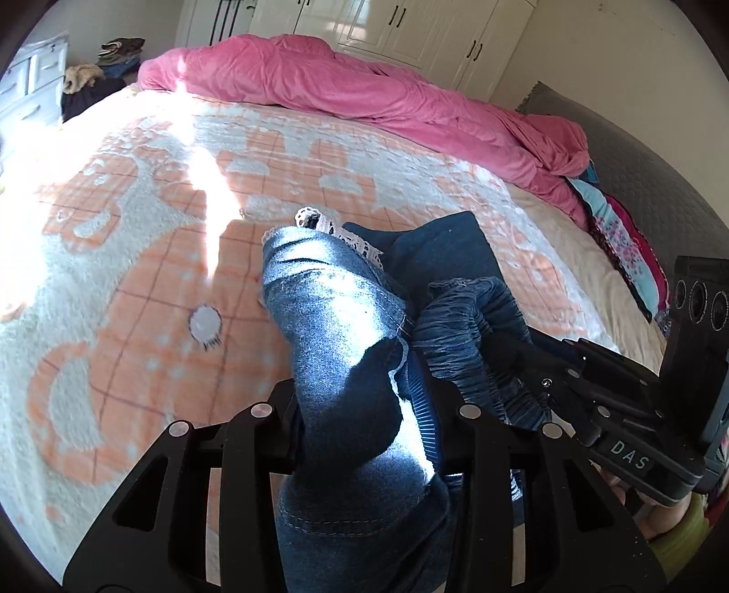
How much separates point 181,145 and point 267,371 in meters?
0.38

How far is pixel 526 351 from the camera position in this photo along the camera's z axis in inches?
4.59

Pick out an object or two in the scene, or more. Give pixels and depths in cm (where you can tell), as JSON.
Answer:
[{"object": "gathered elastic waistband", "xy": [469, 328], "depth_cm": 12.9}, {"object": "rumpled pink duvet", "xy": [365, 91], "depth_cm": 59.0}, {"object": "blue denim pants", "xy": [337, 328], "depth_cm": 10.4}, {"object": "white lace hem", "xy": [351, 237]}, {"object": "orange-and-white fluffy blanket", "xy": [136, 255], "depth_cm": 18.4}, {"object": "grey headboard", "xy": [646, 150]}]

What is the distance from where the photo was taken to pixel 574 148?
2.602 feet

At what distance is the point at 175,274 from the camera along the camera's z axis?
19.0 centimetres

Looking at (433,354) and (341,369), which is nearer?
(341,369)

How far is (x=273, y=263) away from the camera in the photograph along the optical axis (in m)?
0.12

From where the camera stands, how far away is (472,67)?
76.08 inches

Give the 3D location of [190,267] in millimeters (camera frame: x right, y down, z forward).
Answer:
(-144, -18, 199)

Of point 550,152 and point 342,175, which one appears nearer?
point 342,175

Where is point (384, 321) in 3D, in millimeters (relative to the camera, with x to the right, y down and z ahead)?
(8, 13, 116)

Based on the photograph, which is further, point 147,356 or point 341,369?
point 147,356

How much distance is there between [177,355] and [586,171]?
5.655ft

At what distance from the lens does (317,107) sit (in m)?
0.58

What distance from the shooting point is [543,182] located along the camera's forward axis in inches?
31.92

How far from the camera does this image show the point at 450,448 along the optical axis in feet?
0.22

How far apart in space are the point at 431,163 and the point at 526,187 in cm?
47.6

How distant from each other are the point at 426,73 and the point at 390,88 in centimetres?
211.5
